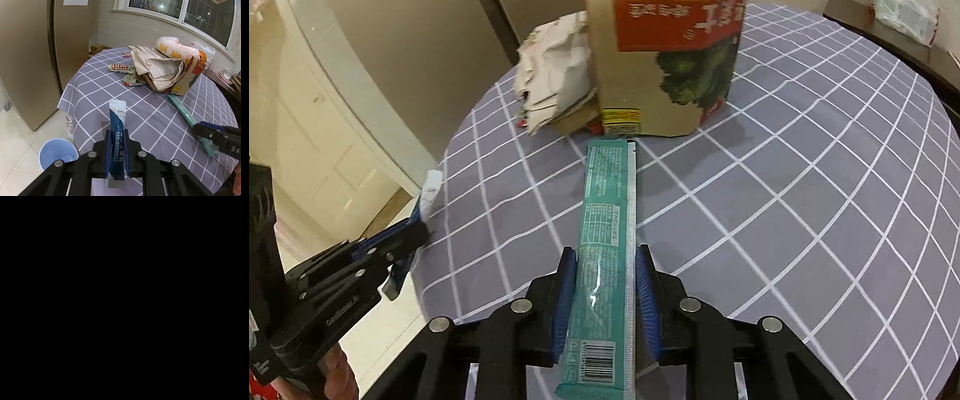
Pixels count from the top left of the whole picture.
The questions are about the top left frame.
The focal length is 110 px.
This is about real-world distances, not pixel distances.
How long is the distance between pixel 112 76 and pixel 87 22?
928mm

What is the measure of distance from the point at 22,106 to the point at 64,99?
25.30 inches

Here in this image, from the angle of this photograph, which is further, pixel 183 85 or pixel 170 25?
pixel 170 25

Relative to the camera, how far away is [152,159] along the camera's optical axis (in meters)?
0.067

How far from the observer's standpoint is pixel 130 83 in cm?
22.1

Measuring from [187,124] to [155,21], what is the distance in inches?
46.98

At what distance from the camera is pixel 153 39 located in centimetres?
106.7

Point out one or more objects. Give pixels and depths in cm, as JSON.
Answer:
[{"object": "pale blue plastic bin", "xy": [55, 152], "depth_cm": 56.3}, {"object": "blue-and-white foil sachet", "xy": [117, 121], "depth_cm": 11.5}]

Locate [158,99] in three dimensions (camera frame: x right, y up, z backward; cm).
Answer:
(7.4, -0.3, -20.5)

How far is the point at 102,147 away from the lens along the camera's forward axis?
3.29 inches

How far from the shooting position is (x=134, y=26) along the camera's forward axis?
1.065m

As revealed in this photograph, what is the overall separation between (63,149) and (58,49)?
2.373ft

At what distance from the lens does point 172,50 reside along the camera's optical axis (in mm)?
202

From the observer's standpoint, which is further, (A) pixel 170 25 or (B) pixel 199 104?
(A) pixel 170 25

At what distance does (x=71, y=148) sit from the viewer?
543 mm

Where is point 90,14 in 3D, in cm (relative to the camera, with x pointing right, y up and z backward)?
(-27.1, 79.9, -78.4)

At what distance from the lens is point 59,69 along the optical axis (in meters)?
0.790

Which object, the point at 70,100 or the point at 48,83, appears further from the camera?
the point at 48,83
